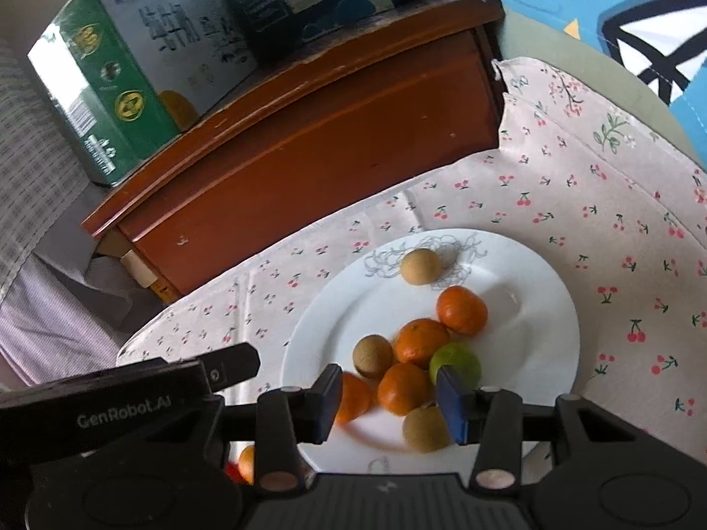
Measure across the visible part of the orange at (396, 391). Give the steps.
Real size ≈ 3.3 cm
Endpoints: (377, 400), (428, 377)
Size in pixels = √((428 - 377)² + (400 - 377)²) = 56 px
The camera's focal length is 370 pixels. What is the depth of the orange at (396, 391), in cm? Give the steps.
Distance from the camera = focal length · real size / size in pixels = 370 · 3.3 / 56 = 21.8 cm
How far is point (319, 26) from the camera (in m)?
0.43
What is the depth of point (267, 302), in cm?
34.7
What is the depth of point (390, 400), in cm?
20.3
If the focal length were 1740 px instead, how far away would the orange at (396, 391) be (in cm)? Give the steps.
Distance from the camera = focal length · real size / size in pixels = 1740 · 3.3 / 56 = 102.5 cm
